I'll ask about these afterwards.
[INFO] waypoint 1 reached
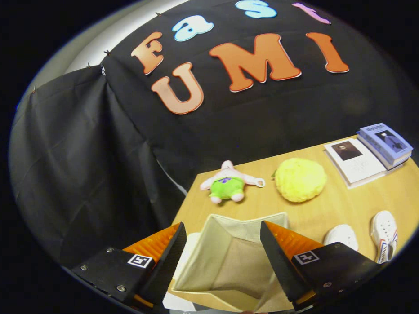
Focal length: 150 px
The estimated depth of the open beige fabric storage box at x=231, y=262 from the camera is 309 millimeters.
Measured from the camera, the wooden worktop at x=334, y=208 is 281 millimeters away.
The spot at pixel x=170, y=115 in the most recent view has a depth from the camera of 831 millimeters.
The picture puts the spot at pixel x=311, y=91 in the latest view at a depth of 495 millimeters.
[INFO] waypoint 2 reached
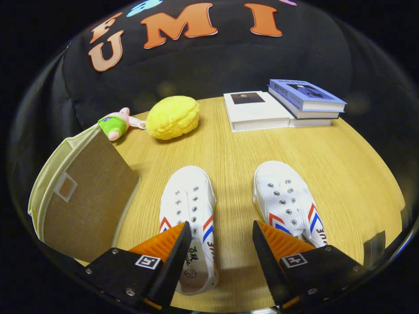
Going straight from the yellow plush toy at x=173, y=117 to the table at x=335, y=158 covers 388 millimeters.
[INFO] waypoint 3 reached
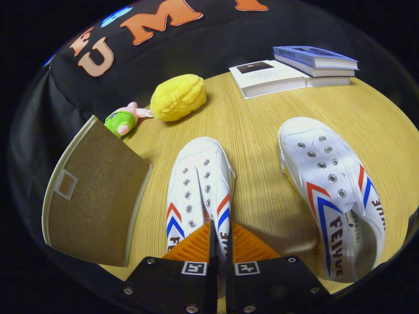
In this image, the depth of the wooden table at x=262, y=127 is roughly 226 millimeters.
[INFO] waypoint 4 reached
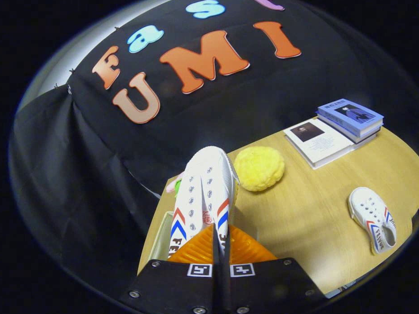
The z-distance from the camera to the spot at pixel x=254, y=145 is 681 millimeters.
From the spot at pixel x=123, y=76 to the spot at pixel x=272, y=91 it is 806 millimeters.
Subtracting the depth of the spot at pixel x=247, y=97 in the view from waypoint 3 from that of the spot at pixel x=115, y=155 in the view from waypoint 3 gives -93 millimeters.
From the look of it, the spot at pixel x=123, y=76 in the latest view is 609 millimeters from the camera.
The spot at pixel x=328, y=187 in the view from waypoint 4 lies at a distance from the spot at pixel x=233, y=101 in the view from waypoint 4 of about 586 millimeters.
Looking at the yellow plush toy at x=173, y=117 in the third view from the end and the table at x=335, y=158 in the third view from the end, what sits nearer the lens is the table.
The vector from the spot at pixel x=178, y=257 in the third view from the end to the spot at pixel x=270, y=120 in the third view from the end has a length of 375 millimeters.
